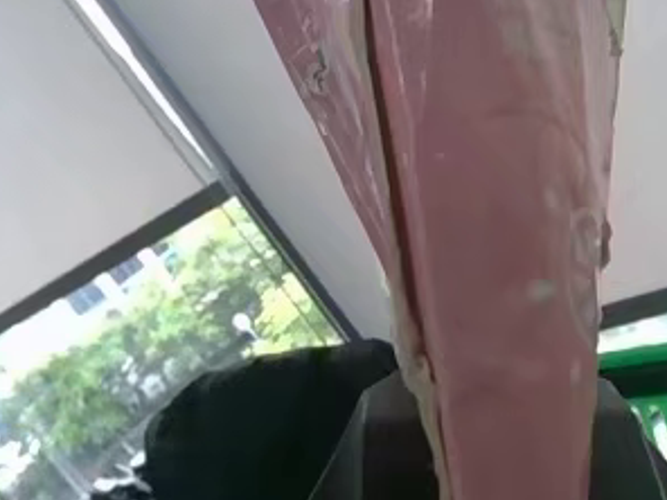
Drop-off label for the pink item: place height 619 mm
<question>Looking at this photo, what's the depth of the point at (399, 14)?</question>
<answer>~2.5 inches</answer>
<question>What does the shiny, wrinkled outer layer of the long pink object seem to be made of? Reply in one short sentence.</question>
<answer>It seems to be made of thin, clear plastic.</answer>
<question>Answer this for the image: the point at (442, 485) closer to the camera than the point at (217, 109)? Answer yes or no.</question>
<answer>Yes</answer>
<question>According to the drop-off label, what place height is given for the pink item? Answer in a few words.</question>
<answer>619 mm</answer>
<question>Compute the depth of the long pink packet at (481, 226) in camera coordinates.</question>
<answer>~2.4 inches</answer>
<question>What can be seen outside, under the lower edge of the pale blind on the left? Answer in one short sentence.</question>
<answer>Leafy green trees can be seen under the blind's lower edge.</answer>
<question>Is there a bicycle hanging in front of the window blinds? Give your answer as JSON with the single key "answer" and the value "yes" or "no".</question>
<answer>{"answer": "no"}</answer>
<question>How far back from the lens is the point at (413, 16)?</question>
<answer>~2.5 inches</answer>
